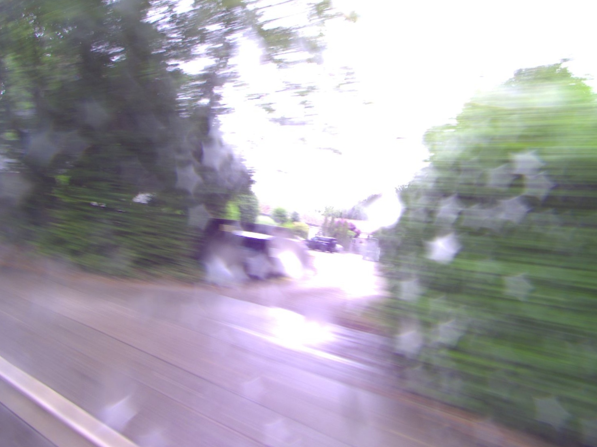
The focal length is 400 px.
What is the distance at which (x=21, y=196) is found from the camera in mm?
9958

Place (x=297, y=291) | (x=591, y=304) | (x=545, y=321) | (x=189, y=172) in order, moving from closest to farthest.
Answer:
(x=591, y=304), (x=545, y=321), (x=189, y=172), (x=297, y=291)

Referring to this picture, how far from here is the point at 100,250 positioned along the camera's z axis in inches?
367

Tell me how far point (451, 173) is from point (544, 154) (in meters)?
1.01

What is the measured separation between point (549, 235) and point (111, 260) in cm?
895

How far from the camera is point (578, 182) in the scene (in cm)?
281

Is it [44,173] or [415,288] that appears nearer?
[415,288]

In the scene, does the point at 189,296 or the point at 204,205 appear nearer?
the point at 189,296

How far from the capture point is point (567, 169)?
2890mm

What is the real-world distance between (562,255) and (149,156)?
8.80 meters

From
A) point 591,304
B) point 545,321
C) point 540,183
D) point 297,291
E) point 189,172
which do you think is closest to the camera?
point 591,304

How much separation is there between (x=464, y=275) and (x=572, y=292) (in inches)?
34.5

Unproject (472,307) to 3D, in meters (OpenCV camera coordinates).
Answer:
(1.52, 0.71, 3.38)

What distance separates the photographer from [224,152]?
9985 mm

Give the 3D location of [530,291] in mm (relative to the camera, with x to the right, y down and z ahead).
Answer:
(1832, 514, 3019)

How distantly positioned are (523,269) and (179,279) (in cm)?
849

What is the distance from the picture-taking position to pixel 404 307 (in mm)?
4307

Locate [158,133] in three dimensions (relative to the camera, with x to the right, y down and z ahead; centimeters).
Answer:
(-320, -200, 955)

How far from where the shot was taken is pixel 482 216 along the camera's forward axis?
3559 mm

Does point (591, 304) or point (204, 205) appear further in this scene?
point (204, 205)

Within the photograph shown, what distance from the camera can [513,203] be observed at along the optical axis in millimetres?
3237

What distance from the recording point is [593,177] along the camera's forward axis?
275 cm

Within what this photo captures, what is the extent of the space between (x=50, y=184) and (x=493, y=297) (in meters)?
10.2
